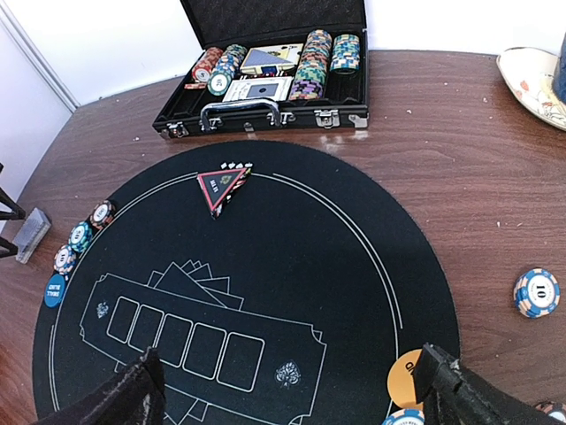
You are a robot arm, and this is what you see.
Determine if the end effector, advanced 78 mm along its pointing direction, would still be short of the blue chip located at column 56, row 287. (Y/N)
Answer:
Y
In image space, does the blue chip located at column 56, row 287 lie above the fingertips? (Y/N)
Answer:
Y
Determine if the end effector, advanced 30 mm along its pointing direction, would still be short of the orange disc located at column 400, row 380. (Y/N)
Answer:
Y
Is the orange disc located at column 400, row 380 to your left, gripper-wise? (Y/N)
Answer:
N
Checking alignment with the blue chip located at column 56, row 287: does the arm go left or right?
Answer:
Left
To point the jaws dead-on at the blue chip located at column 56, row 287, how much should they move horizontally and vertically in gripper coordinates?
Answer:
Left 312 mm, down 131 mm
